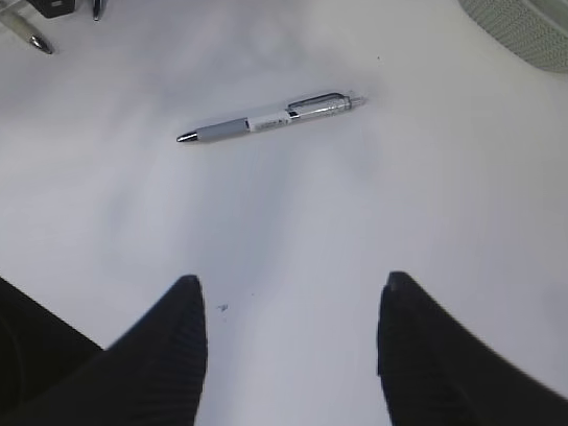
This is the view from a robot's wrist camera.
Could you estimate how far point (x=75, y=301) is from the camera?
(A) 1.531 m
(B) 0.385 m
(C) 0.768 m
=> B
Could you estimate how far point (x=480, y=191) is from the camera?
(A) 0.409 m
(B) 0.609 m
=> A
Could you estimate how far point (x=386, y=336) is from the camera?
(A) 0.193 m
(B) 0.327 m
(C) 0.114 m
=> C
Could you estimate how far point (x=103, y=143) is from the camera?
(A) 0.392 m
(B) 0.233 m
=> A
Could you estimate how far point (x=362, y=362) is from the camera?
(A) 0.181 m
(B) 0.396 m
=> B
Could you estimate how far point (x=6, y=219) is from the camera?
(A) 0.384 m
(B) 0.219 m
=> A
